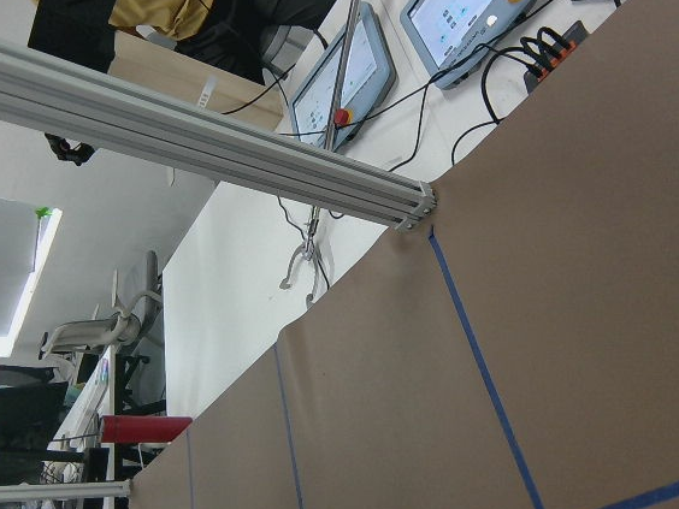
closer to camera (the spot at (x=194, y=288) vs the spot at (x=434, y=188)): The spot at (x=434, y=188).
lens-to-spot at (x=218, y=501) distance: 1043 mm.
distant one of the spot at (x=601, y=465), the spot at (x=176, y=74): The spot at (x=176, y=74).
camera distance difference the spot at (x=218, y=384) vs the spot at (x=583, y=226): 836 mm.
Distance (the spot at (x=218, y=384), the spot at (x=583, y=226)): 1048 mm.
